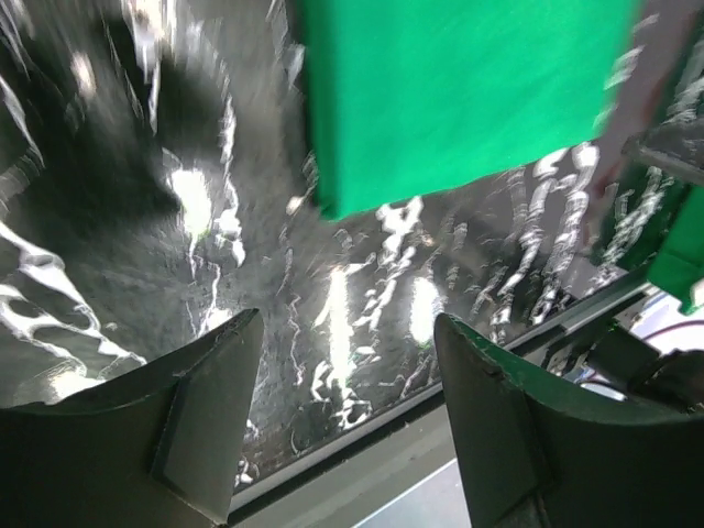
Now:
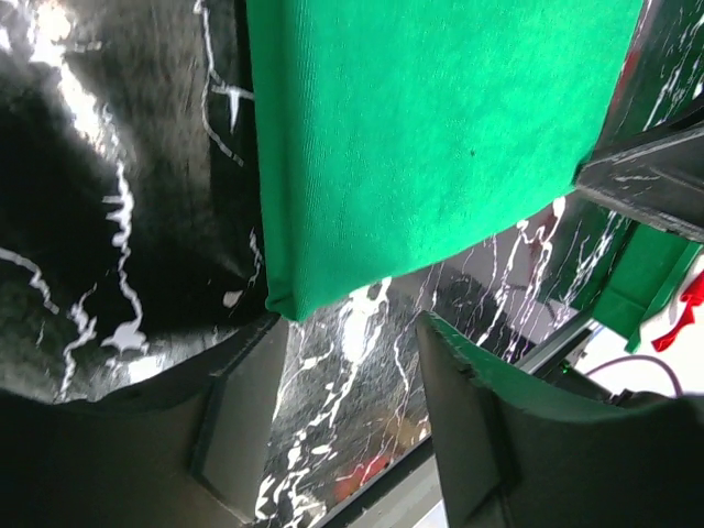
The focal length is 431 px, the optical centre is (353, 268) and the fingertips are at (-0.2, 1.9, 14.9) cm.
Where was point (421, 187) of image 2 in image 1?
[429, 119]
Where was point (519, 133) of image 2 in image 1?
[522, 80]
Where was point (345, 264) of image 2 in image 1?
[371, 180]
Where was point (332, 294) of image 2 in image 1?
[365, 202]
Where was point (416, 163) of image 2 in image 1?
[423, 101]
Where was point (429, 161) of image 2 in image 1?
[435, 99]
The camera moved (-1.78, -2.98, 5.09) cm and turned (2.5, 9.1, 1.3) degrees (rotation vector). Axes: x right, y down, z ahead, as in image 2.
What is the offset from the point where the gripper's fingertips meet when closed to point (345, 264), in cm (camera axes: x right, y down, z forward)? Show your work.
Same point in image 1: (371, 180)
Lens distortion: small
Corrected for the turn = (371, 180) rotated by (-2.5, -9.1, -1.3) degrees = (301, 199)
Parallax in y = 199 − 264 = -65 px
Pixels from centre = 199 − 268 = -69 px
Depth = (focal length × move down − pixels from centre × move ahead) ÷ parallax = (431 × (-2.98) − (-69) × 5.09) ÷ (-65) = (-1284.38 − (-351.21)) ÷ (-65) = -933.17 ÷ (-65) = 14.4 cm
Right of the camera = (x − centre x) × depth ÷ focal length = (345 − 353) × 14.4 ÷ 431 = -0.3 cm
Down from the camera = (y − centre y) × depth ÷ focal length = (264 − 268) × 14.4 ÷ 431 = -0.1 cm
Offset = (right, down, depth) − fingertips = (-0.3, -0.1, 14.4) − (-0.2, 1.9, 14.9) = (-0.1, -2.0, -0.5) cm
Between the fingers? maybe
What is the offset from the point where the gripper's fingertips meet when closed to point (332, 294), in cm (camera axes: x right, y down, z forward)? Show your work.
Same point in image 1: (365, 202)
Lens distortion: small
Corrected for the turn = (365, 202) rotated by (-2.5, -9.1, -1.3) degrees = (295, 221)
Parallax in y = 221 − 294 = -73 px
Pixels from centre = 221 − 268 = -47 px
Depth = (focal length × move down − pixels from centre × move ahead) ÷ parallax = (431 × (-2.98) − (-47) × 5.09) ÷ (-73) = (-1284.38 − (-239.23)) ÷ (-73) = -1045.15 ÷ (-73) = 14.3 cm
Right of the camera = (x − centre x) × depth ÷ focal length = (332 − 353) × 14.3 ÷ 431 = -0.7 cm
Down from the camera = (y − centre y) × depth ÷ focal length = (294 − 268) × 14.3 ÷ 431 = 0.9 cm
Offset = (right, down, depth) − fingertips = (-0.7, 0.9, 14.3) − (-0.2, 1.9, 14.9) = (-0.5, -1.0, -0.6) cm
Between the fingers? maybe
